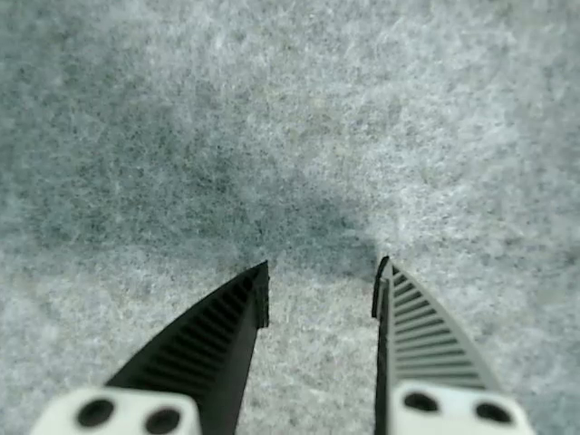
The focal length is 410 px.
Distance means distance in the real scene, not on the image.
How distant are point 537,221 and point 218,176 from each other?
0.096 metres

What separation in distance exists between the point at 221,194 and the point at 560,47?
4.06 inches

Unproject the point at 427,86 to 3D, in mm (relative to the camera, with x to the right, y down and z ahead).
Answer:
(38, -37, 115)

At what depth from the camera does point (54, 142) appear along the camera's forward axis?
12.0 cm

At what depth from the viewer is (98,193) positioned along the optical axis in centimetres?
12.3

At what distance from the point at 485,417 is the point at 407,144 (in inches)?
2.89

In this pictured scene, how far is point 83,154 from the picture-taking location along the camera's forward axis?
121 mm

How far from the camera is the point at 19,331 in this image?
0.134m

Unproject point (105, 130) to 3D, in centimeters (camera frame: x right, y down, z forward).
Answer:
(-5.3, -2.5, 11.9)

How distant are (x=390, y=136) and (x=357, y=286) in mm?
47

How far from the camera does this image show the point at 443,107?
0.116 metres

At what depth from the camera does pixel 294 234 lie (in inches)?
4.91

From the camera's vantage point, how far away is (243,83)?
0.115 metres

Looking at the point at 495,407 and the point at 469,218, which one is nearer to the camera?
the point at 495,407

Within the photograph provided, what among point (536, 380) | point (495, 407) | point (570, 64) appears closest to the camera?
point (495, 407)

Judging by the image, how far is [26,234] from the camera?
0.126m

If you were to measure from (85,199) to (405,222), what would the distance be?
96mm

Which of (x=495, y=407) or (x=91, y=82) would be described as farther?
(x=91, y=82)

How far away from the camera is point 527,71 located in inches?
4.46

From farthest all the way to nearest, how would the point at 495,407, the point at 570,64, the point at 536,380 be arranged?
the point at 536,380, the point at 570,64, the point at 495,407

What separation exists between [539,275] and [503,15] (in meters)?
0.076

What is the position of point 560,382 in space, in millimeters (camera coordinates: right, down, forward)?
(89, 54, 134)
